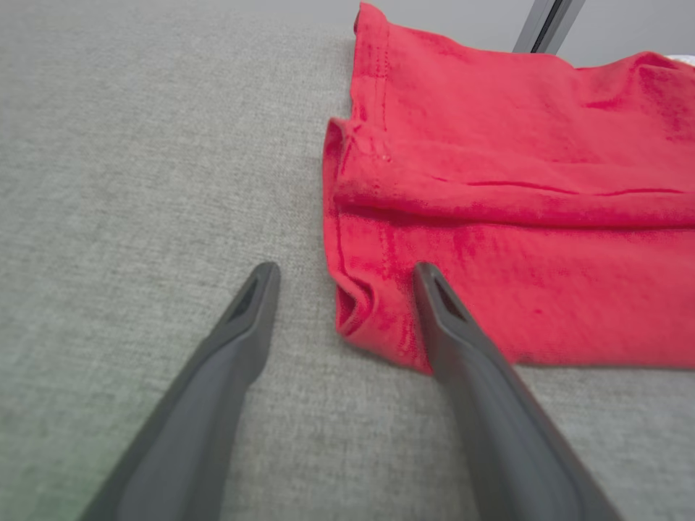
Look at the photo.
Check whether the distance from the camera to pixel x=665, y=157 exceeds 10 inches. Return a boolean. False
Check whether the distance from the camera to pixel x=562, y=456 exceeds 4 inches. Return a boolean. False
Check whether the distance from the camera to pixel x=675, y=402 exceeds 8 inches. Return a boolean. False
